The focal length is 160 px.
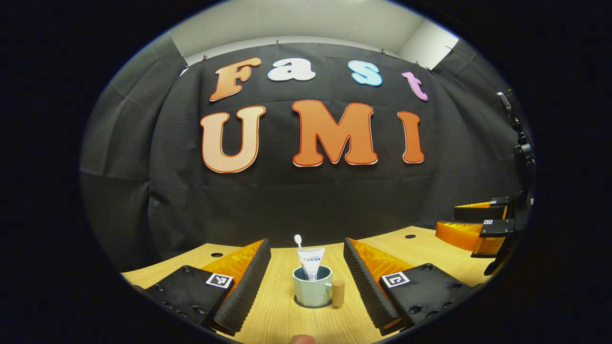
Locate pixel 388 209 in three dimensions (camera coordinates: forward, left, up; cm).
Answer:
(65.1, -41.4, -19.7)

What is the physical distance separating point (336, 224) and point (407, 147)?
0.564 meters

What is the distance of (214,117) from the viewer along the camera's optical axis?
59.0 centimetres

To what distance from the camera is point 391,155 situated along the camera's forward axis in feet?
2.096

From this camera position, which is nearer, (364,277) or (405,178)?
(364,277)

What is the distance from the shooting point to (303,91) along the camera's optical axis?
2.024 feet

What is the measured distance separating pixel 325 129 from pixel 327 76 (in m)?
0.366

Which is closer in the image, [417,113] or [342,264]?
[342,264]

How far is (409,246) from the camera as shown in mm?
476

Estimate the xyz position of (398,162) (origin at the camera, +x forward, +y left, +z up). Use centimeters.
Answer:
(64.3, -45.9, 6.7)

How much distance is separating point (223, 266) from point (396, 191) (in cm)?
76.9

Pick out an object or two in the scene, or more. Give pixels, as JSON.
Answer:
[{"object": "wooden desktop", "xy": [277, 315]}, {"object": "pale cup", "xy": [312, 291]}]

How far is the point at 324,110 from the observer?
2.009 feet

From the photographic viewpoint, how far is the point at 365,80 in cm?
62.2

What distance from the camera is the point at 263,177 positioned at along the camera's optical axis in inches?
23.67

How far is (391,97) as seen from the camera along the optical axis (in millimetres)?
640

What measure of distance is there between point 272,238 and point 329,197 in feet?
1.095
